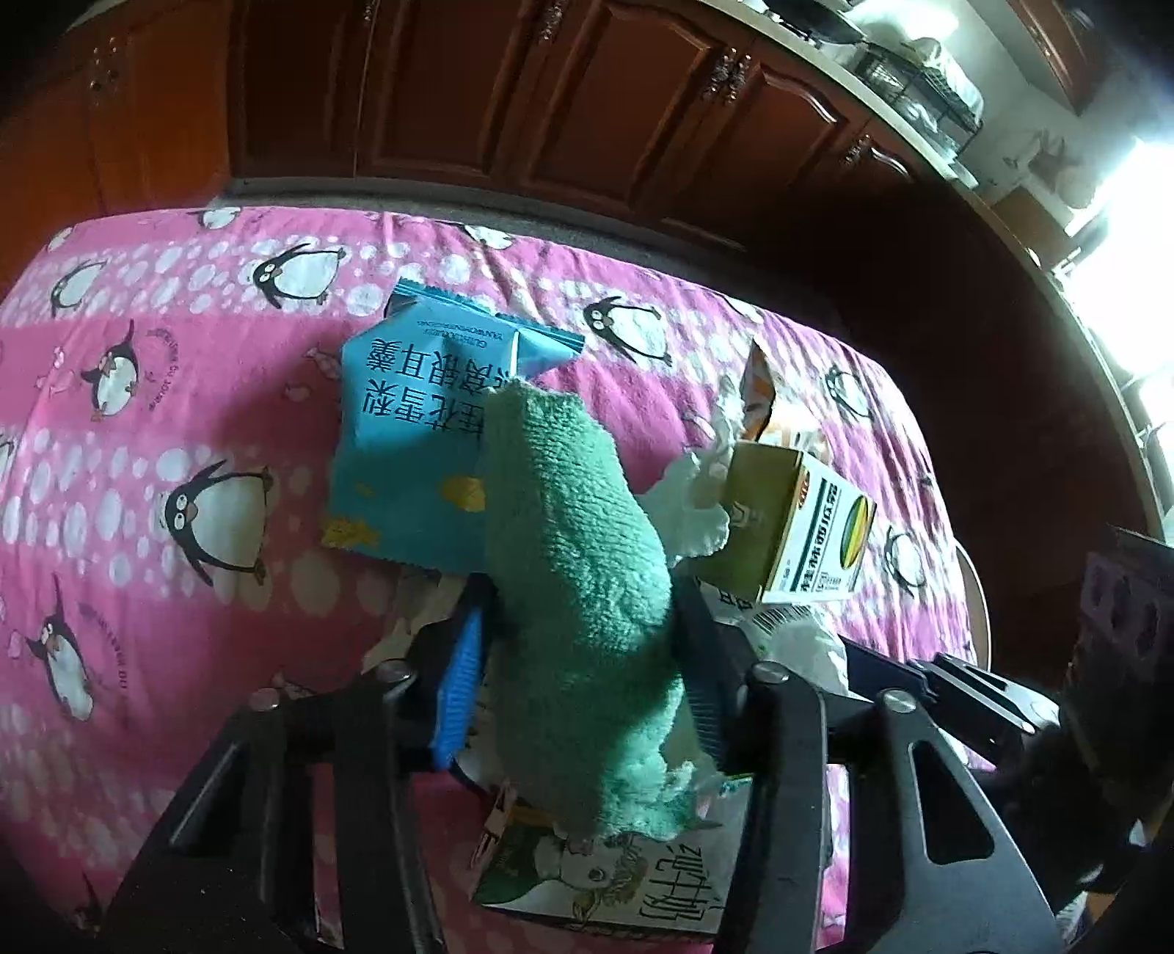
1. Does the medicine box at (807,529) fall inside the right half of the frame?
yes
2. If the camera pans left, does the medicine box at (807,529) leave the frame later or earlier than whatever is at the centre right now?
earlier
